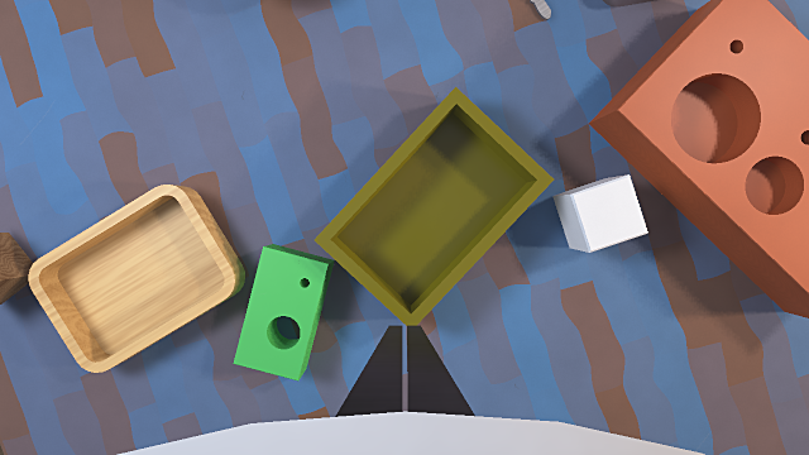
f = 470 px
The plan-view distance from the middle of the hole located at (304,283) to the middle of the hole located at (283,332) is 3.5 centimeters.
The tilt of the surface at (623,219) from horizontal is 0 degrees.
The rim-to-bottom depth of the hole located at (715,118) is 2.0 centimeters.
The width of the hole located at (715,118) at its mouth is 5.2 centimeters.
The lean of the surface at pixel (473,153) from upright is 90 degrees.
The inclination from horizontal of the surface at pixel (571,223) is 90 degrees.
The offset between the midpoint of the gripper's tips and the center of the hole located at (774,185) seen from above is 21.9 centimeters.
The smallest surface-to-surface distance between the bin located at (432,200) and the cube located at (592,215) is 1.3 centimeters.
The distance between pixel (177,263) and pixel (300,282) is 9.1 centimeters.
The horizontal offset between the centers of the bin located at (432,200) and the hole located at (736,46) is 19.9 centimeters.
